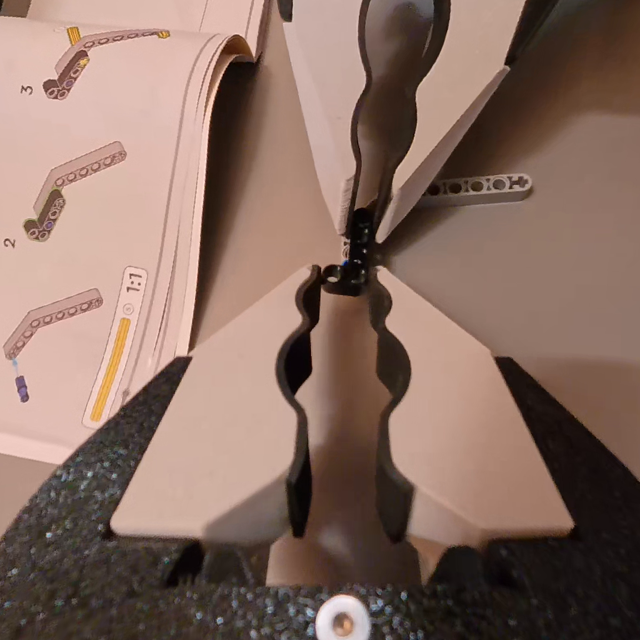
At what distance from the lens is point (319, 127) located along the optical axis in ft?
0.444

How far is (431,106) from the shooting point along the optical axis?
0.128m

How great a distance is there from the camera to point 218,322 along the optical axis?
0.179m

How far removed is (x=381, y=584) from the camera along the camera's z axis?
0.472 ft

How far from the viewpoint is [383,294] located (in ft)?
0.392

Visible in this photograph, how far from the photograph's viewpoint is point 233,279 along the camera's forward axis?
18.2 cm

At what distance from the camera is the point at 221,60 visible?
0.179m

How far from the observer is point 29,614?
0.186 ft
